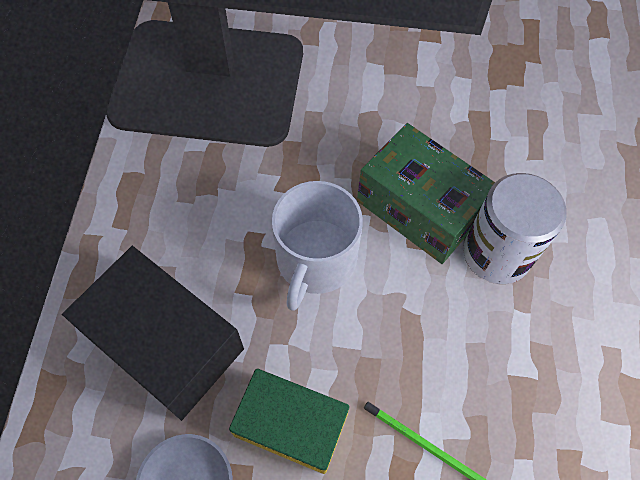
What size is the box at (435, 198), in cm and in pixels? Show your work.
Actual size ≈ 12.3 cm
Opposite edges: (375, 154), (471, 225)
Size in the image = √((471 − 375)² + (225 − 154)²) = 119 px
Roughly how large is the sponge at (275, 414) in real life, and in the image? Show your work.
Actual size ≈ 9.4 cm
Opposite edges: (241, 401), (337, 439)
Size in the image = √((337 − 241)² + (439 − 401)²) = 103 px
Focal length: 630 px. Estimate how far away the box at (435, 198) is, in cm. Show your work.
Depth = focal length × actual size ÷ size in the image = 630 × 12.3 ÷ 119 = 65.1 cm
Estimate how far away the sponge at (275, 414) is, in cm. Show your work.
Depth = focal length × actual size ÷ size in the image = 630 × 9.4 ÷ 103 = 57.5 cm
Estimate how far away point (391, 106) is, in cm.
76.8
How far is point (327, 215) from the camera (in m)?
0.679
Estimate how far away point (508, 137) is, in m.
0.749
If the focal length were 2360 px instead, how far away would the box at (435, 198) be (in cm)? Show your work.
Depth = focal length × actual size ÷ size in the image = 2360 × 12.3 ÷ 119 = 243.9 cm
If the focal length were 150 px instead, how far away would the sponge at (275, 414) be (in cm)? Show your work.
Depth = focal length × actual size ÷ size in the image = 150 × 9.4 ÷ 103 = 13.7 cm
